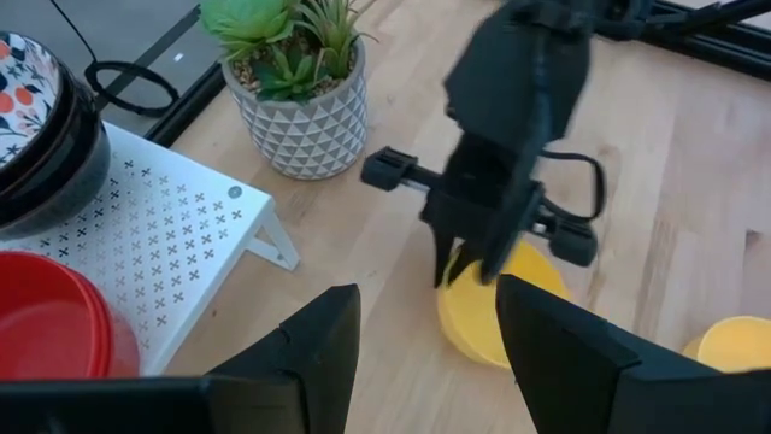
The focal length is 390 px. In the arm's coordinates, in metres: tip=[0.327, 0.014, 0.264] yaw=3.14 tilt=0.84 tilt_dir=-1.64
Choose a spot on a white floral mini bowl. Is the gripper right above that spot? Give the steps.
White floral mini bowl: at (30, 74)
Spot straight below the gripper: (380, 384)
Gap right in the image ≈ -0.224 m
Gap up in the image ≈ 0.157 m
Image right, in the arm's axes = (cos(yaw), sin(yaw)) = (cos(3.14), sin(3.14)) = (-1.000, 0.002)
Image up, in the arm's axes = (-sin(yaw), cos(yaw)) = (-0.002, -1.000)
Move = gap right · image right + gap up · image up = -0.224 · (-1.000, 0.002) + 0.157 · (-0.002, -1.000) = (0.224, -0.157) m
Goal = tip + move = (0.327, 0.014) + (0.224, -0.157) = (0.551, -0.143) m
Distance to move = √(0.224² + (-0.157)²) = 0.274 m
Lined up (within 0.02 m)? 0.274 ≥ 0.02, so no
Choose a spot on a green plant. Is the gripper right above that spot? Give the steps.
Green plant: at (249, 23)
Spot straight below the gripper: (380, 384)
Gap right in the image ≈ -0.116 m
Gap up in the image ≈ 0.257 m
Image right, in the arm's axes = (cos(yaw), sin(yaw)) = (cos(3.14), sin(3.14)) = (-1.000, 0.002)
Image up, in the arm's axes = (-sin(yaw), cos(yaw)) = (-0.002, -1.000)
Move = gap right · image right + gap up · image up = -0.116 · (-1.000, 0.002) + 0.257 · (-0.002, -1.000) = (0.115, -0.257) m
Goal = tip + move = (0.327, 0.014) + (0.115, -0.257) = (0.442, -0.243) m
Distance to move = √(0.115² + (-0.257)²) = 0.282 m
Lined up (within 0.02 m)? 0.282 ≥ 0.02, so no
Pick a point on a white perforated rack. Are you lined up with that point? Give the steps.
White perforated rack: at (159, 236)
Spot straight below the gripper: (380, 384)
Gap right in the image ≈ -0.153 m
Gap up in the image ≈ 0.077 m
Image right, in the arm's axes = (cos(yaw), sin(yaw)) = (cos(3.14), sin(3.14)) = (-1.000, 0.002)
Image up, in the arm's axes = (-sin(yaw), cos(yaw)) = (-0.002, -1.000)
Move = gap right · image right + gap up · image up = -0.153 · (-1.000, 0.002) + 0.077 · (-0.002, -1.000) = (0.153, -0.077) m
Goal = tip + move = (0.327, 0.014) + (0.153, -0.077) = (0.480, -0.063) m
Distance to move = √(0.153² + (-0.077)²) = 0.171 m
Lined up (within 0.02 m)? 0.171 ≥ 0.02, so no
